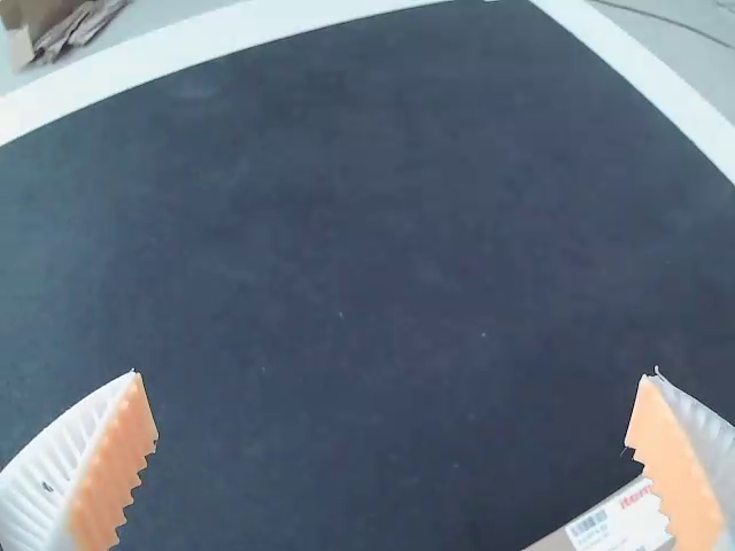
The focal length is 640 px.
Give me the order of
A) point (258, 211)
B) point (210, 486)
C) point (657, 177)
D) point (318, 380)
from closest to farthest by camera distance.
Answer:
point (210, 486) → point (318, 380) → point (258, 211) → point (657, 177)

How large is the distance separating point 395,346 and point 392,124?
0.923ft

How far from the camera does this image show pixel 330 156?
0.649 meters

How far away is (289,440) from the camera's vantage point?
462 millimetres

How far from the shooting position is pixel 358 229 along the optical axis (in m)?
0.590

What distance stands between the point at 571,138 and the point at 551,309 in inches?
9.62

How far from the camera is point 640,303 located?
54.8cm

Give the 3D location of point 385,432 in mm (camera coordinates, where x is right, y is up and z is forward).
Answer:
(-8, -110, 470)

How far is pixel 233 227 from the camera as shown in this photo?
586 mm

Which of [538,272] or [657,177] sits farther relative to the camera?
[657,177]

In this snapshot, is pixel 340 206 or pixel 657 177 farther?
pixel 657 177

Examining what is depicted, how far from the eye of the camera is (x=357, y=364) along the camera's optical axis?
0.505 meters

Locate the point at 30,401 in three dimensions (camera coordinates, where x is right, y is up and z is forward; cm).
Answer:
(-32.3, -10.1, 46.1)

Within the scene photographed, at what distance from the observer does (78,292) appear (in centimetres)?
53.4

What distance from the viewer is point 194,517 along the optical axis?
418 millimetres

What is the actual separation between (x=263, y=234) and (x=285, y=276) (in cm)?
5.5

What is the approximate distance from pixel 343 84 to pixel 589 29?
15.96 inches
